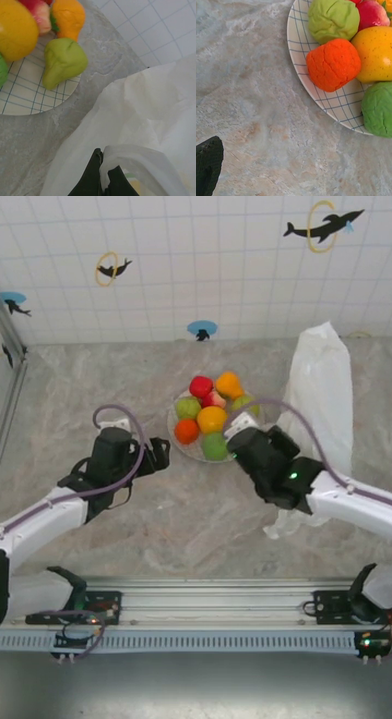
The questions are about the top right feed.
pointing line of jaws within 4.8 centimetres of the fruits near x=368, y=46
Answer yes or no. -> No.
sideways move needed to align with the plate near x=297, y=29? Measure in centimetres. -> 2.0 centimetres to the left.
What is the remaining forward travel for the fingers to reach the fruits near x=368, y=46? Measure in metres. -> I'd say 0.147 metres.
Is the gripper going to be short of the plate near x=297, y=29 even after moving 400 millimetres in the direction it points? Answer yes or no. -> No.
